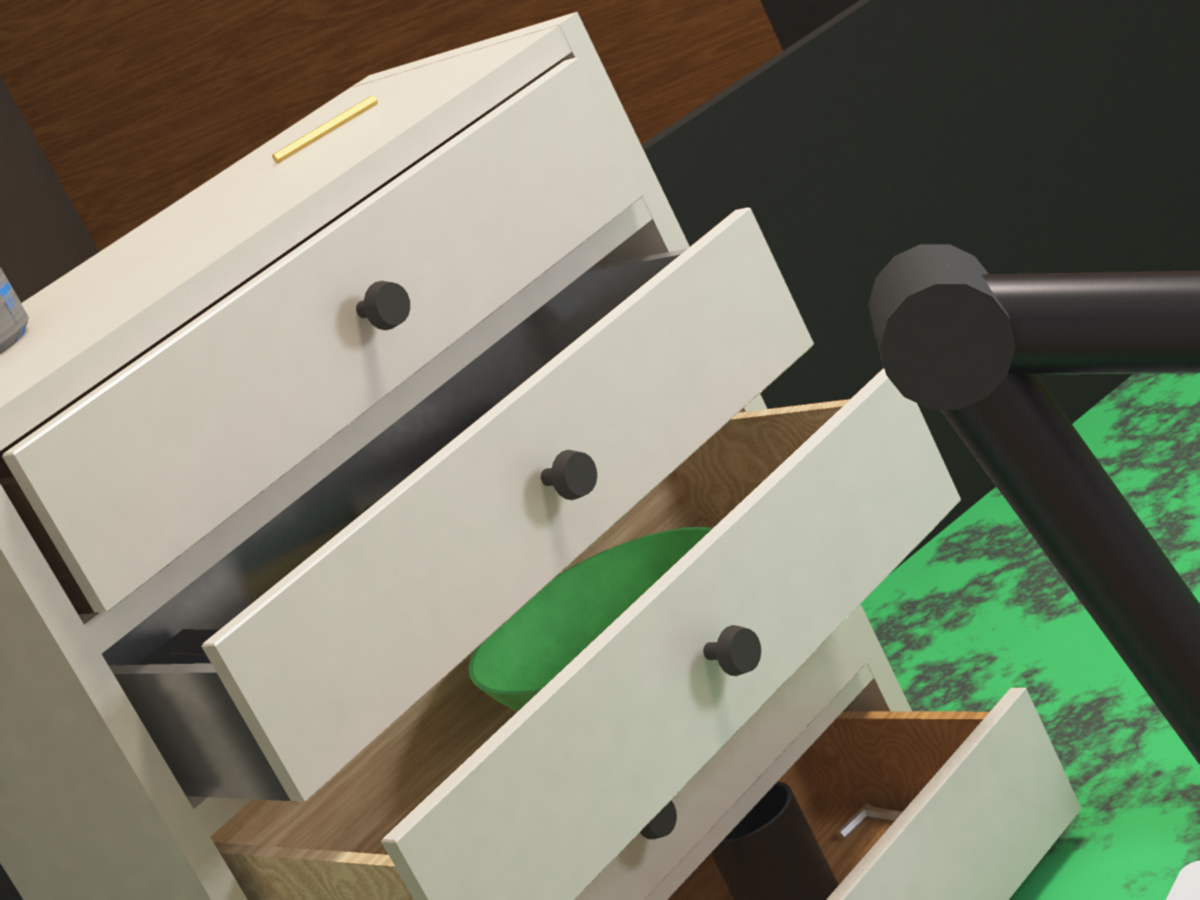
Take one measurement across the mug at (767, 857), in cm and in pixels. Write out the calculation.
Actual size ≈ 6.4 cm
Edge pixels: (724, 880), (813, 834)
Size in pixels = √((813 - 724)² + (880 - 834)²) = 100 px
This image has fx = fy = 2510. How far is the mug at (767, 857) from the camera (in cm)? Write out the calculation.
Depth = focal length · actual size / size in pixels = 2510 · 6.4 / 100 = 160.6 cm
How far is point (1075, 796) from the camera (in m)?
1.607
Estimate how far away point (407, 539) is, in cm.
131.1
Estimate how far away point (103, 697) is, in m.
1.286
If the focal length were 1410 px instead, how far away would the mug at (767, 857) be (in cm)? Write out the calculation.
Depth = focal length · actual size / size in pixels = 1410 · 6.4 / 100 = 90.2 cm
